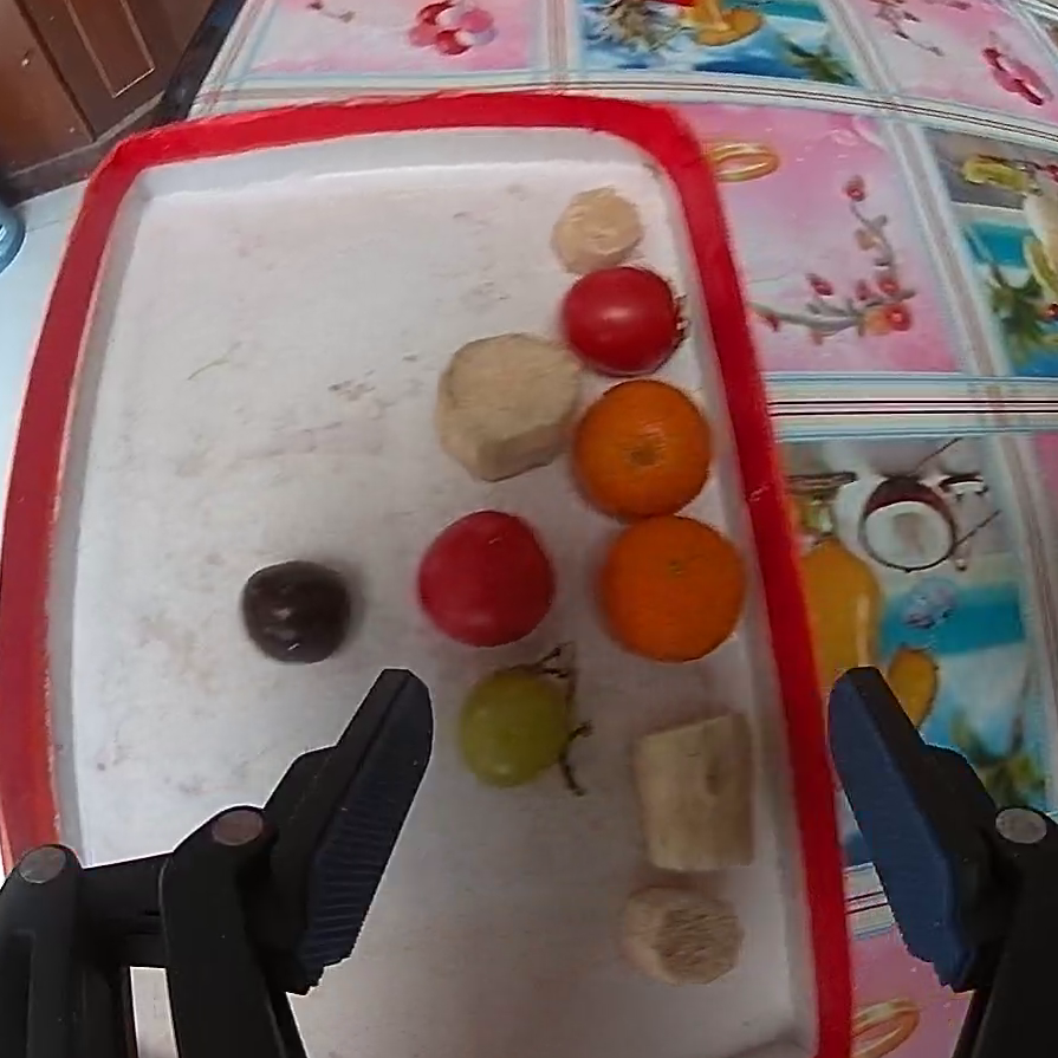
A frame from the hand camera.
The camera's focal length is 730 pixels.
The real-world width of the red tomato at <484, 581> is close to 3.2 cm.
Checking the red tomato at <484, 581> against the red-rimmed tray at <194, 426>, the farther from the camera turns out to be the red-rimmed tray.
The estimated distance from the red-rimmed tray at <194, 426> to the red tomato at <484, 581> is 10.5 cm.
